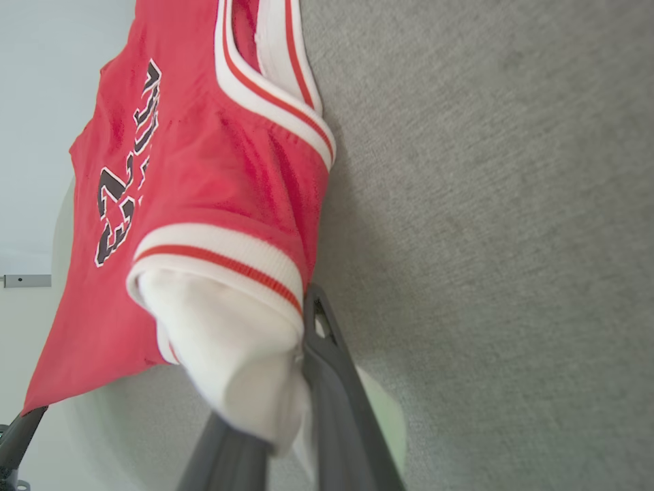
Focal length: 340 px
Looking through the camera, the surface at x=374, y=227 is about 14.4 centimeters away.
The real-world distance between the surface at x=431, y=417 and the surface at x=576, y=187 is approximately 9.3 centimeters.
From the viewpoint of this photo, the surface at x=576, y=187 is 10.2 centimeters away.
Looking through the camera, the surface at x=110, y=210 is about 26.4 centimeters away.
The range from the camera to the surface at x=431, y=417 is 13.0 centimeters.
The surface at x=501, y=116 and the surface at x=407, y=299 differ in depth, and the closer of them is the surface at x=501, y=116.
